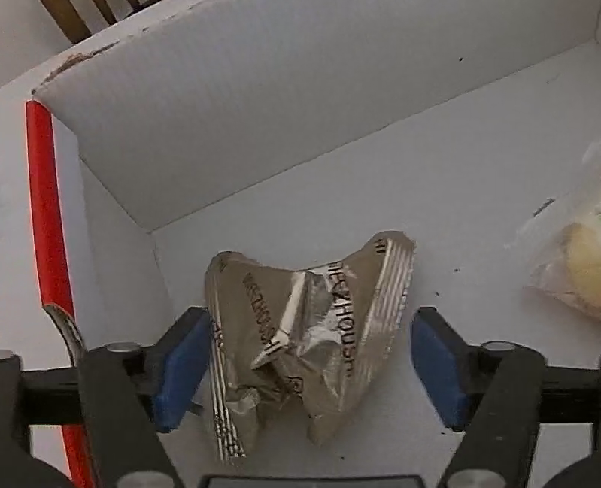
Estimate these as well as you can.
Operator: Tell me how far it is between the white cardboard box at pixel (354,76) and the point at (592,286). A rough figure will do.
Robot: Around 5 inches.
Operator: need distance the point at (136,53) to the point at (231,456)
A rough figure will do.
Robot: 6 inches
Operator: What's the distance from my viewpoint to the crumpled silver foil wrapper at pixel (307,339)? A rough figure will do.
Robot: Somewhere near 8 inches.
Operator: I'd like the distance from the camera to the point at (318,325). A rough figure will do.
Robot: About 8 inches from the camera.
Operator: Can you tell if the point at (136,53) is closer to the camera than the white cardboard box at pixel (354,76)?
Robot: Yes.
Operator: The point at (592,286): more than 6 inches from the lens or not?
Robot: Yes.
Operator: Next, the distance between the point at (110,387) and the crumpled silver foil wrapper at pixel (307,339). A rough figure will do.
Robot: The distance is about 5 inches.
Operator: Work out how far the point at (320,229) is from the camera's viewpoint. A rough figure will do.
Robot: Looks like 10 inches.
